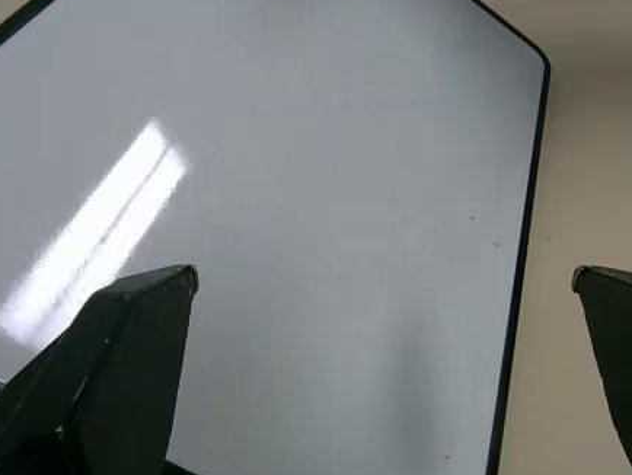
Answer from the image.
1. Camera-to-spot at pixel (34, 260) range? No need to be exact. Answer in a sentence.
It's about 0.16m away.
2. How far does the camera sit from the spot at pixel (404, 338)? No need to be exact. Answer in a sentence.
I'd say 0.20m.
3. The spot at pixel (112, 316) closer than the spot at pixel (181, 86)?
Yep.
